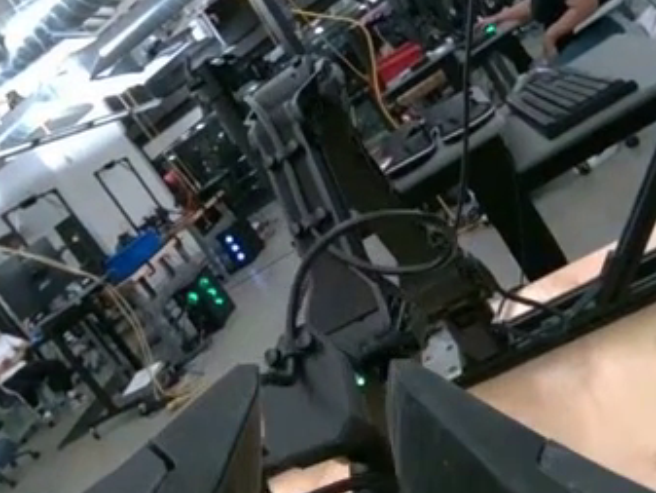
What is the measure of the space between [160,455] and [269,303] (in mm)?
4647

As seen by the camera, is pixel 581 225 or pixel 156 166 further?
pixel 156 166

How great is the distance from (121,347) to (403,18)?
10.164ft

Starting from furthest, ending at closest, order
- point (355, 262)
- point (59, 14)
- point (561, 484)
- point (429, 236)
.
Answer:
point (59, 14)
point (429, 236)
point (355, 262)
point (561, 484)

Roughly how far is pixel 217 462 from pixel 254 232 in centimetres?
559.1

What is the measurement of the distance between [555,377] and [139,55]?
17.535ft

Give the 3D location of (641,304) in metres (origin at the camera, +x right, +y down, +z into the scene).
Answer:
(0.319, 0.061, 0.679)

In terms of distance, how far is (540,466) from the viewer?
0.230ft

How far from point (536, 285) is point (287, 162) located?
47.6cm

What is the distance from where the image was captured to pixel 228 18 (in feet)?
16.763

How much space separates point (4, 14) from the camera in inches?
167.73

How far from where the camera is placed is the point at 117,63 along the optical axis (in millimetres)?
5275

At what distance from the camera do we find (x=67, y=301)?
4.195 m

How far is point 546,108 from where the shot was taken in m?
1.243

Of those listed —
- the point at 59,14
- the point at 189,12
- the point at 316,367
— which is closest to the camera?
the point at 316,367

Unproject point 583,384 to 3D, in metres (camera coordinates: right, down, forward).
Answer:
(0.241, 0.133, 0.624)

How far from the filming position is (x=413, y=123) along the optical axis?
4.269 ft

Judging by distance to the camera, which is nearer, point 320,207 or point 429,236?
point 320,207

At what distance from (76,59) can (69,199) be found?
3.823 feet

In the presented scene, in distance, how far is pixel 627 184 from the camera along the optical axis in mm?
2930

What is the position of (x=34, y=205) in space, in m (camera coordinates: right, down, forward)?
(-2.438, -0.342, 5.003)

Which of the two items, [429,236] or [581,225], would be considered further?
[581,225]

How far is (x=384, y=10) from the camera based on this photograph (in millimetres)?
4463
